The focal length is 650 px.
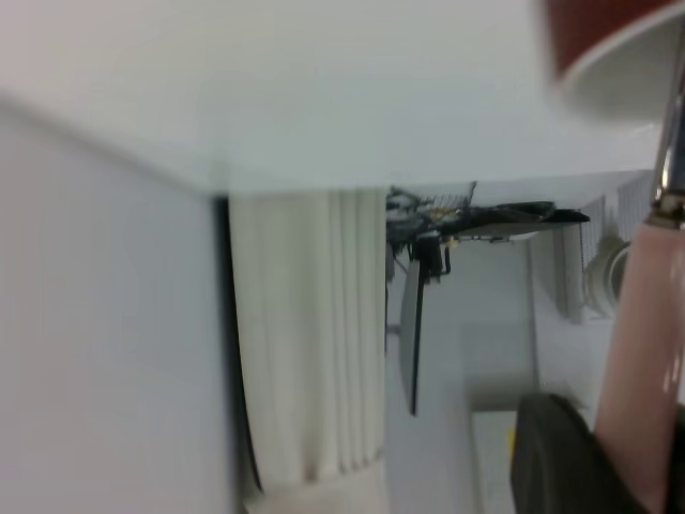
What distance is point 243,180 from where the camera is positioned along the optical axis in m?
0.522

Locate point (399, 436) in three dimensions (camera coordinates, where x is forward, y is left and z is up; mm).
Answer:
(2404, -232, -641)

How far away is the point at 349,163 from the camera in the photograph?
1.620ft

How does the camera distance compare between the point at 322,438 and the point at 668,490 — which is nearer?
the point at 668,490

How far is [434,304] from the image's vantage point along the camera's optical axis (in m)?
2.398

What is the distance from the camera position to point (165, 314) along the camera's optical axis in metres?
0.447

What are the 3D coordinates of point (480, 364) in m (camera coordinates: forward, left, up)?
(2.389, -0.525, -0.374)

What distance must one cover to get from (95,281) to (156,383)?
0.314ft

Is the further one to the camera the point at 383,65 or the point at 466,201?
the point at 466,201

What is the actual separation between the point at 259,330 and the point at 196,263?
0.081 m

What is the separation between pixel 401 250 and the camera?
1.917 metres

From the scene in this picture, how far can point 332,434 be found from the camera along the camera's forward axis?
1.913 feet

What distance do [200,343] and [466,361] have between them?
1.995 metres

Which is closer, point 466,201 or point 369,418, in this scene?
point 369,418

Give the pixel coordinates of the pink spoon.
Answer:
[642, 353]

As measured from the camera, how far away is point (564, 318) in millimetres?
2363

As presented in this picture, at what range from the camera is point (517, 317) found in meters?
2.376

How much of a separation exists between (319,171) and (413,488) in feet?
6.907
